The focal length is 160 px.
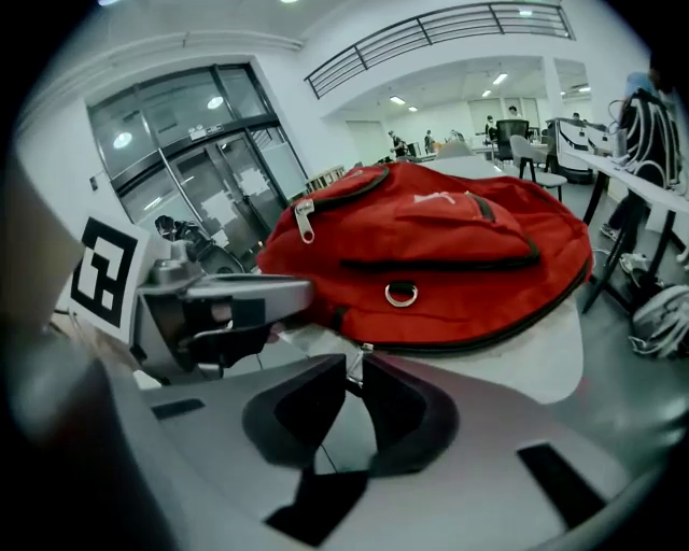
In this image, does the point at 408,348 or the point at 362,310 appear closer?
the point at 408,348

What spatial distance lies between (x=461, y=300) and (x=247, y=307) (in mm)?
183

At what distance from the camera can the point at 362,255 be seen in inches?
6.31

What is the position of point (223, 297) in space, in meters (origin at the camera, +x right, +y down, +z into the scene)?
(-0.083, 0.016, 0.090)

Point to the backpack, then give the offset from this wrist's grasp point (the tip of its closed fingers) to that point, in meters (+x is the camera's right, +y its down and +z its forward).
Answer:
(452, 258), offset (0.103, -0.067, 0.031)

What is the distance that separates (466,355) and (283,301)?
171mm

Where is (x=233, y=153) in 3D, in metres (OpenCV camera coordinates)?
(-2.204, -2.267, 2.248)

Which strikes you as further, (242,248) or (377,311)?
(242,248)

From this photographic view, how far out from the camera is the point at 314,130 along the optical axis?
3239 millimetres

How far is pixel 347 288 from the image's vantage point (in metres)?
0.19

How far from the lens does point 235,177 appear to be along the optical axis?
94.19 inches

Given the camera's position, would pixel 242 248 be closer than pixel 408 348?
No

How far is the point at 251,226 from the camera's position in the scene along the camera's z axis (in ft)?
9.20

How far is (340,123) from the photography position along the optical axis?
3.82 m

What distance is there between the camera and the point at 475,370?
4.45 inches

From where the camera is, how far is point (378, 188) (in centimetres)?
20.7

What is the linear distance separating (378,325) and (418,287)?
0.187 ft

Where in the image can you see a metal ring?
[399,293]

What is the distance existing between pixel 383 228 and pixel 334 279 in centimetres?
8.0
